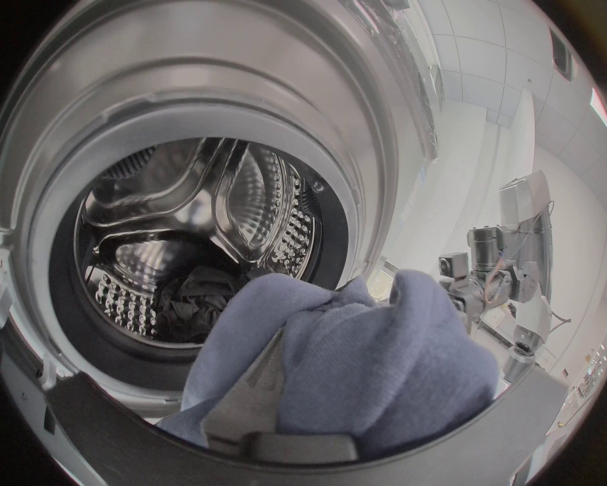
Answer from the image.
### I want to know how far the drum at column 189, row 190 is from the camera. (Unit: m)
Its depth is about 0.277 m.

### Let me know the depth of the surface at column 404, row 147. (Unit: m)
0.150 m or so.

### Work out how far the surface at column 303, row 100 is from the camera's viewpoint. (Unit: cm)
The surface at column 303, row 100 sits about 7.3 cm away.

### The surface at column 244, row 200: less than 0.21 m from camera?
No

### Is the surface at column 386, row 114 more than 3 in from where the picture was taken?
Yes

